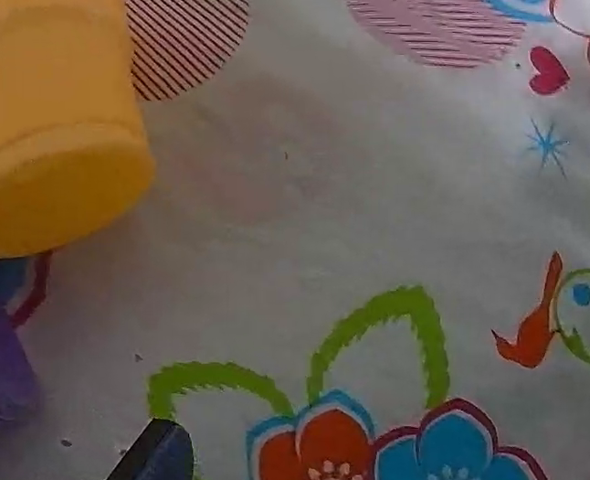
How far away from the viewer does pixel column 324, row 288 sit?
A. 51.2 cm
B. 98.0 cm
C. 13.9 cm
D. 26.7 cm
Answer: C. 13.9 cm
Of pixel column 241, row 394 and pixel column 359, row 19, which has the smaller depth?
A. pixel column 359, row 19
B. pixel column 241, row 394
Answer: B. pixel column 241, row 394
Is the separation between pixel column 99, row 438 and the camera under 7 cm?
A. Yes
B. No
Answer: B. No
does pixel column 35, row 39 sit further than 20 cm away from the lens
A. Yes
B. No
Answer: B. No
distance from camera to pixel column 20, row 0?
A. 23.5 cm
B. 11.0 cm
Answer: B. 11.0 cm
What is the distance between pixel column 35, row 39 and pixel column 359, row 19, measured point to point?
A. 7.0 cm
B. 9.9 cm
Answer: B. 9.9 cm
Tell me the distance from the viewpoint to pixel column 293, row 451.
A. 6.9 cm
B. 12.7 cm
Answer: B. 12.7 cm
